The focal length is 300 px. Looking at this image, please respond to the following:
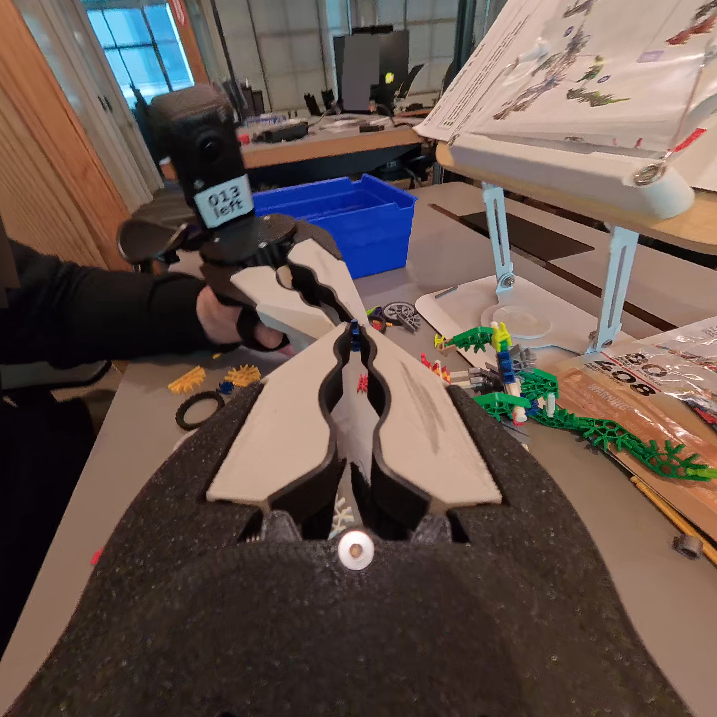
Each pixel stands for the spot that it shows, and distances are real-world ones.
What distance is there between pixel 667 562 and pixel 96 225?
93.9 cm

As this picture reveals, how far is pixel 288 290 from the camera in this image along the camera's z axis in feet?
0.613

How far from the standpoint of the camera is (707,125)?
0.508 ft

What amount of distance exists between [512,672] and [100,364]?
2.070ft

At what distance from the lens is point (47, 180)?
55.8 cm

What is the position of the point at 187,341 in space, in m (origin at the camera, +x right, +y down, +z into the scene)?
(-0.191, -0.019, 0.335)

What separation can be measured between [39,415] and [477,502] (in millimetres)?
441

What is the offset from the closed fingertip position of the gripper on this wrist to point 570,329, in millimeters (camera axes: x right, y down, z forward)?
(233, -17, 178)

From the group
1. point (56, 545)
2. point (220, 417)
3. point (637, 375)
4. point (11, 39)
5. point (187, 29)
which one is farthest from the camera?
point (187, 29)

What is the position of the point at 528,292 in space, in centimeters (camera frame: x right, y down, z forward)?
(22.2, -8.6, 39.4)

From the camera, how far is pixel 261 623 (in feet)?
0.141

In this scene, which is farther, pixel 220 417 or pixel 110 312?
pixel 110 312

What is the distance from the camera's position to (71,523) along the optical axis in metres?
0.225

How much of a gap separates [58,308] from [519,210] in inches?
30.69

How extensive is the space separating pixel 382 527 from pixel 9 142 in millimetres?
846

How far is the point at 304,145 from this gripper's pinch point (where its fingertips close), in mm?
762

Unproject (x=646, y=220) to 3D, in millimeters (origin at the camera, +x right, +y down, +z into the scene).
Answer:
(157, -75, 165)

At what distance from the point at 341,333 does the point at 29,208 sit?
32.24 inches

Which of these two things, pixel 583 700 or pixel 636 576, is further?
pixel 636 576

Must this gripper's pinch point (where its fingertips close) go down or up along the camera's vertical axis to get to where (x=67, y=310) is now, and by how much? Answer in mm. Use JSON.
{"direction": "up", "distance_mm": 35}

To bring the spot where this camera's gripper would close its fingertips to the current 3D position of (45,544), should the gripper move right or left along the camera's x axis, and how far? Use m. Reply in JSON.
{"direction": "left", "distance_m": 0.248}

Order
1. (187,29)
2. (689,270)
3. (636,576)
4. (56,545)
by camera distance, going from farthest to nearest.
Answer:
(187,29) > (689,270) > (56,545) > (636,576)

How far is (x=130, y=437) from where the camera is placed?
282 millimetres

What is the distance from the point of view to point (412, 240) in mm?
574

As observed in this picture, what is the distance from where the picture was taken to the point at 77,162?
60.3 centimetres

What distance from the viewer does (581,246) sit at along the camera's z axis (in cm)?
49.0

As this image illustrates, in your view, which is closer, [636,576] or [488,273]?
[636,576]
